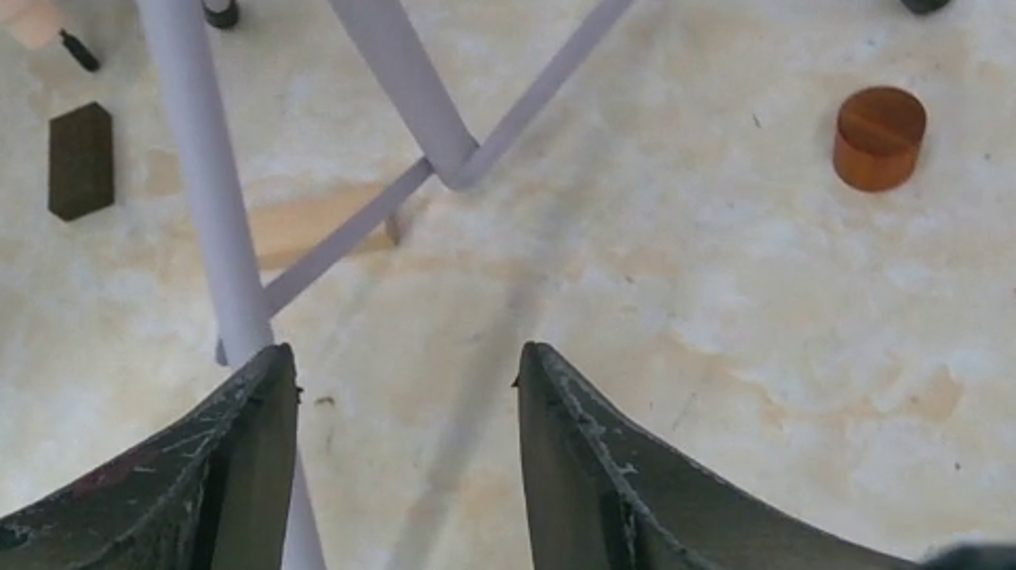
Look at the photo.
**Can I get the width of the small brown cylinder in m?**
About 0.028 m

